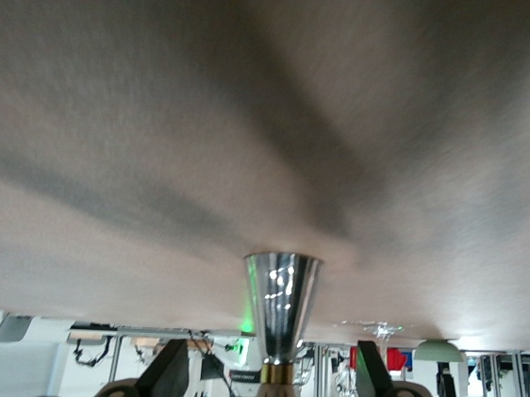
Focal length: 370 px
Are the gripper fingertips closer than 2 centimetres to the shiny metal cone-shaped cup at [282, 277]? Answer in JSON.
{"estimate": false}
